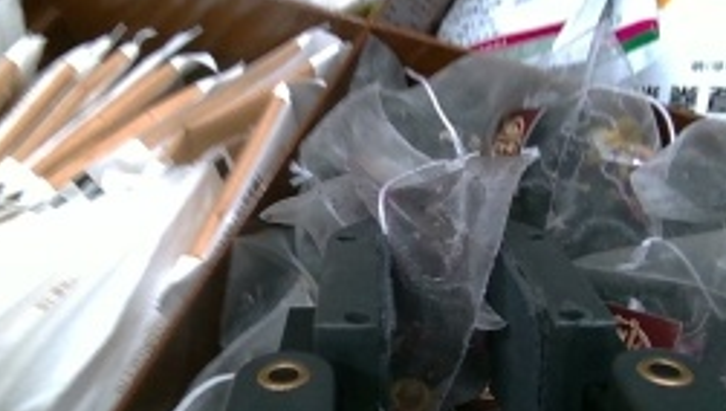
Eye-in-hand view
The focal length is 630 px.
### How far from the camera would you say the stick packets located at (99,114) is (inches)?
6.5 in

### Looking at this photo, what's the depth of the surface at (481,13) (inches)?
7.5 in

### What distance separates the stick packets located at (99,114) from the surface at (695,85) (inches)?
6.0 in

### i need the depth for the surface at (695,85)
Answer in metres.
0.157 m

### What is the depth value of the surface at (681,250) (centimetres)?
11.8 cm

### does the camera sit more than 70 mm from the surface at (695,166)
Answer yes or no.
Yes

